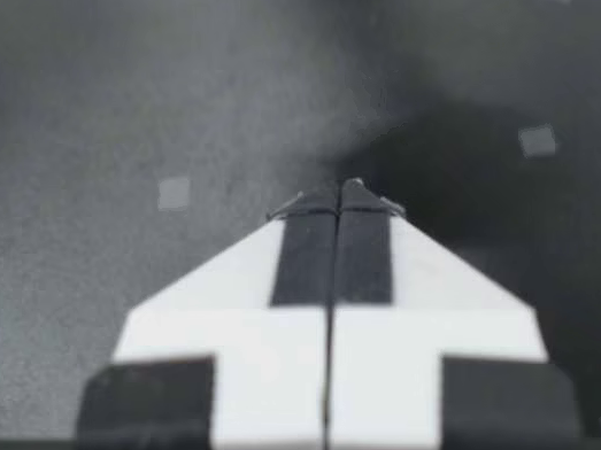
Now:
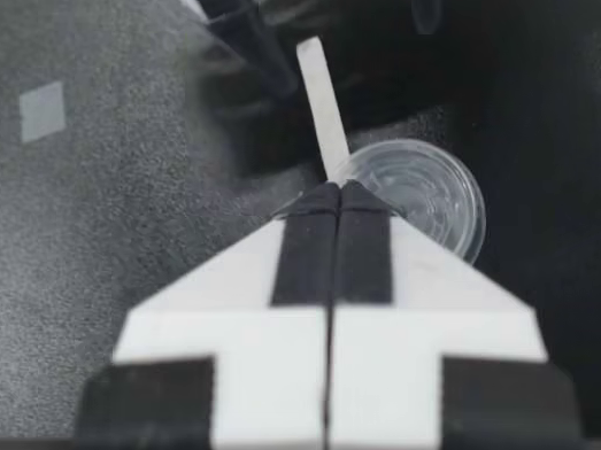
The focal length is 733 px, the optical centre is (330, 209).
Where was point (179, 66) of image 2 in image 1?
[269, 182]
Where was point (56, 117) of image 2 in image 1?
[183, 198]
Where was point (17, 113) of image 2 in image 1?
[156, 192]
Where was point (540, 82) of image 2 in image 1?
[486, 229]
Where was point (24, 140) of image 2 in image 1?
[157, 210]
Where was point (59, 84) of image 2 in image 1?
[187, 178]
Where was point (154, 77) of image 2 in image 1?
[251, 186]
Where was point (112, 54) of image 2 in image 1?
[225, 167]
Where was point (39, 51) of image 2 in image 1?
[177, 156]
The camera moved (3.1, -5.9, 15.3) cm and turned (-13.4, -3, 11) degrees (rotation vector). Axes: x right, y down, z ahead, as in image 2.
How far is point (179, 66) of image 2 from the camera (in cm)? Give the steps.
Match in image 1: (269, 182)
Lens distortion: small
Corrected for the turn = (269, 182) rotated by (13.4, 3, -11) degrees = (285, 16)
Shift in x = 285 - 179 = 106 px
Pixels from centre = 285 - 330 = -45 px
Depth = (focal length * move right - pixels from centre * move ahead) / shift = (733 * 3.1 - (-45) * 15.3) / 106 = (2272.3 - (-688.5)) / 106 = 2960.8 / 106 = 27.9 cm
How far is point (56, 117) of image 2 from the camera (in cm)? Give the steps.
Match in image 1: (183, 198)
Lens distortion: small
Corrected for the turn = (183, 198) rotated by (13.4, 3, -11) degrees = (203, 50)
Shift in x = 203 - 56 = 147 px
Pixels from centre = 203 - 330 = -127 px
Depth = (focal length * move right - pixels from centre * move ahead) / shift = (733 * 3.1 - (-127) * 15.3) / 147 = (2272.3 - (-1943.1)) / 147 = 4215.4 / 147 = 28.7 cm
